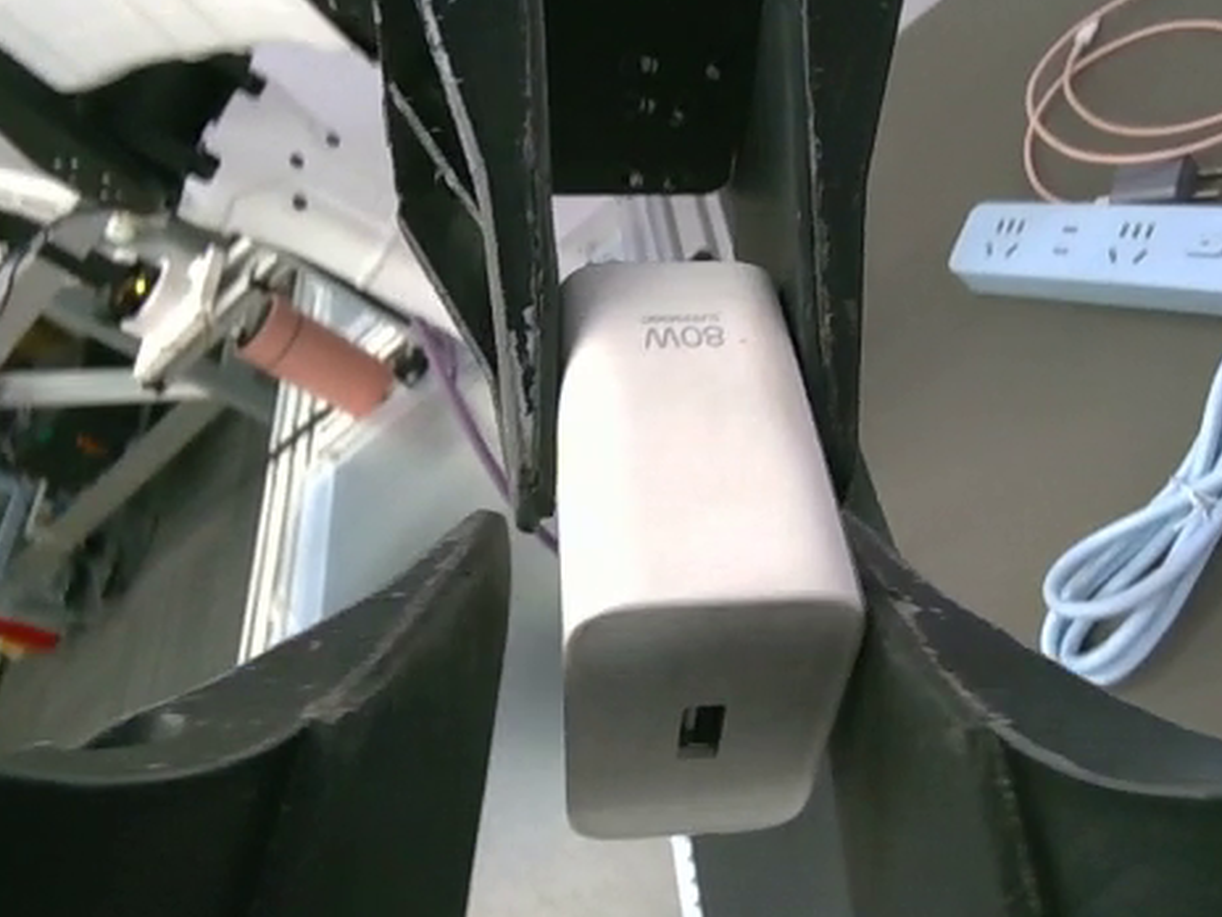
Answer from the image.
If the strip were nudged slightly to the right from the camera's view, would the strip and the plug end up further apart or closer together? -> Further apart.
Taking horizontal pixel position as a number rising toward the right, does the plug score higher than the strip? -> No.
Suppose someone stood far beyond both objects, looking straight back toward the camera. Which would be farther from them, the plug or the strip? -> The plug.
In a y-up frame laid over the photo, is the y component of the offset vector from the strip toward the plug negative or positive? -> Negative.
